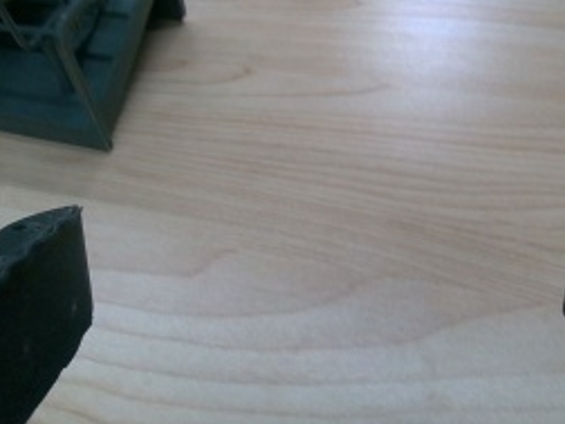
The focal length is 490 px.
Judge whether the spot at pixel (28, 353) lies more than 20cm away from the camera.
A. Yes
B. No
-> B
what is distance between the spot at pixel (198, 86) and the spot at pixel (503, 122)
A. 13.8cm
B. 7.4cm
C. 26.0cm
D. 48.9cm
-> A
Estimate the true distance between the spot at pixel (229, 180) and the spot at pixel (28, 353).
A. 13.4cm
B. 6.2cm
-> A
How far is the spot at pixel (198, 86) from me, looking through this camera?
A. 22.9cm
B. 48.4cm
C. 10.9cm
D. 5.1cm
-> A
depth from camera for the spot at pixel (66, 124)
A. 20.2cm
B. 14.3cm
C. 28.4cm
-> A
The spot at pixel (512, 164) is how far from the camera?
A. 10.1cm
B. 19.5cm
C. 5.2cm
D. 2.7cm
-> B
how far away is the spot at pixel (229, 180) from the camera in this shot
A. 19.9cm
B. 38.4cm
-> A
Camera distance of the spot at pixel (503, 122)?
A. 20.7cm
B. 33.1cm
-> A
